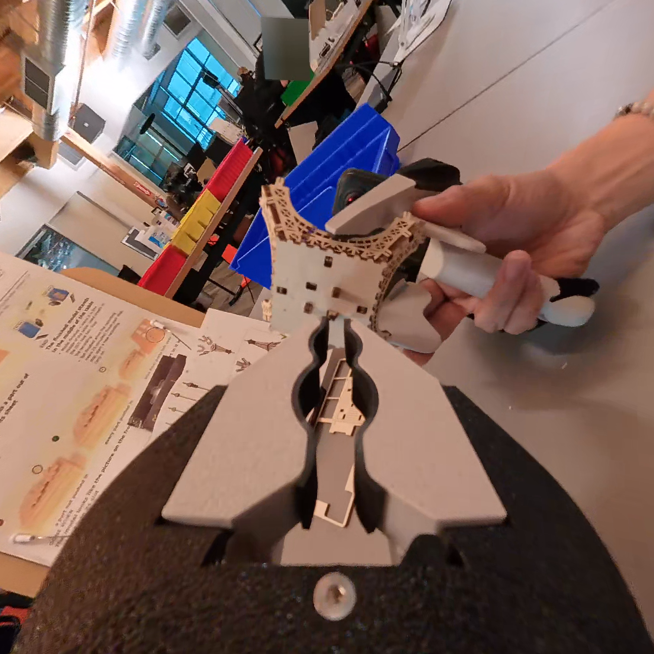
Is the spot at 466,354 farther from the camera than the spot at 408,462, or is it the other way around?
=> The spot at 466,354.
Is the spot at 4,621 farther from the camera than the spot at 63,276, or is it the other way around?
=> The spot at 4,621.
Is the spot at 339,535 farther from the camera than the spot at 636,455, or is it the other way around?
=> The spot at 339,535.
